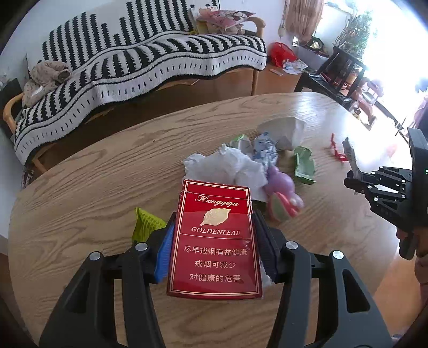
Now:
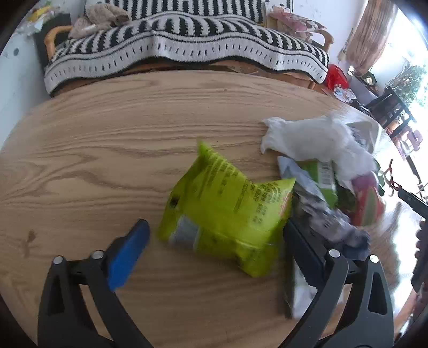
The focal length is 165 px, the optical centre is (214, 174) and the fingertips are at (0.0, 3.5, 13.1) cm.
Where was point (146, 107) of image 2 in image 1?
[102, 178]
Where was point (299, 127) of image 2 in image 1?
[203, 166]
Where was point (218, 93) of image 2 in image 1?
[148, 147]
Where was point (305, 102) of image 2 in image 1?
[228, 118]
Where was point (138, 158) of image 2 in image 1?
[109, 220]
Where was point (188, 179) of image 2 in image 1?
[137, 231]
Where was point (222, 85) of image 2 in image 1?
[151, 137]
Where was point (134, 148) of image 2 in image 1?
[105, 215]
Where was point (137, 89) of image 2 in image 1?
[93, 163]
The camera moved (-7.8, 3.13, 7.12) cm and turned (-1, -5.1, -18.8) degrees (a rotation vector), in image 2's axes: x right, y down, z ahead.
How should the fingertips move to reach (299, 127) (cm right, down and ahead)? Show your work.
Same point in image 1: (203, 166)
Lens distortion: too large to triangulate
Depth by eye ≈ 14.7 cm
Right of the camera ≈ 8.7 cm
Down from the camera ≈ -4.7 cm
Offset = (right, down, depth) − fingertips = (8.7, -4.7, 14.7) − (0.0, 3.5, 13.1) = (8.7, -8.2, 1.6) cm
Between the fingers? no
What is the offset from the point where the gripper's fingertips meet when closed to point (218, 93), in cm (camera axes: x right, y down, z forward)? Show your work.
Same point in image 1: (148, 147)
Lens distortion: too large to triangulate
Depth by eye ≈ 22.0 cm
Right of the camera ≈ 0.5 cm
Down from the camera ≈ -11.9 cm
Offset = (right, down, depth) − fingertips = (0.5, -11.9, 22.0) − (0.0, 3.5, 13.1) = (0.5, -15.4, 8.9) cm
Between the fingers? no
